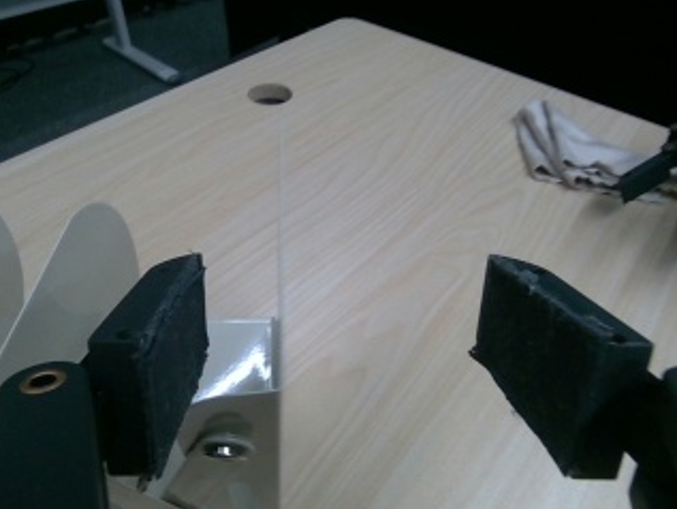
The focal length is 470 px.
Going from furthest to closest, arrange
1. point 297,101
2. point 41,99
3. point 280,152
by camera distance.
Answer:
1. point 41,99
2. point 297,101
3. point 280,152

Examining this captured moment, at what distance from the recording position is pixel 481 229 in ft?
1.276

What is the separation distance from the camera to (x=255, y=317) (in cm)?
30.5

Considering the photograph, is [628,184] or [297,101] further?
[297,101]

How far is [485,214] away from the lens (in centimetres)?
40.2

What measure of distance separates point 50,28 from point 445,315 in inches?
95.34

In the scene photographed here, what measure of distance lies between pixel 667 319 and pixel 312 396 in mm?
256

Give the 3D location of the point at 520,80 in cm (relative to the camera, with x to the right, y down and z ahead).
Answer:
(21.9, -21.1, 57.9)

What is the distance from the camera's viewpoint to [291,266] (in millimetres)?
344

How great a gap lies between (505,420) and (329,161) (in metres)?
0.264

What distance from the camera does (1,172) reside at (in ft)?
1.272

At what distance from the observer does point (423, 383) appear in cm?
28.8

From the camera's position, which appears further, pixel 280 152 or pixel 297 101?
pixel 297 101

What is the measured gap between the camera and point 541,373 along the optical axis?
0.082 metres

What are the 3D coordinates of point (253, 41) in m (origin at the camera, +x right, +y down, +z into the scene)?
(-0.280, -0.694, 1.493)

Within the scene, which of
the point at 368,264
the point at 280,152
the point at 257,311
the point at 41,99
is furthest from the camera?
the point at 41,99

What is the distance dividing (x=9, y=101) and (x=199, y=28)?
93.2cm

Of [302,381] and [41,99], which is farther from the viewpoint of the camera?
[41,99]

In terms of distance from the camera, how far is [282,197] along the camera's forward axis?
395 mm

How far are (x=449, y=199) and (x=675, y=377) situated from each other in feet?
1.162

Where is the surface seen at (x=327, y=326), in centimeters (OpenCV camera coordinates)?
(-0.8, 4.8, 31.0)

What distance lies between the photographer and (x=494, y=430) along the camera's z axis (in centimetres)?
27.2

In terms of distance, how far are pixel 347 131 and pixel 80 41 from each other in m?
2.124
